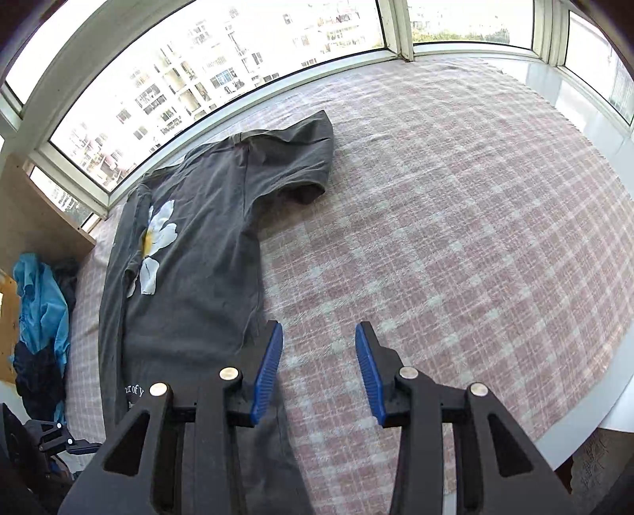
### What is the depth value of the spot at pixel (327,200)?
around 27.3cm

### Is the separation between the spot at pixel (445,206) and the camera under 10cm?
no

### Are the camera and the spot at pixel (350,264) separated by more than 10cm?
yes

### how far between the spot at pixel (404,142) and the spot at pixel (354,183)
around 10.1cm

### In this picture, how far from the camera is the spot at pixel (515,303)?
around 17.2cm

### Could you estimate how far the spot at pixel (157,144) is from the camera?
around 50.3cm

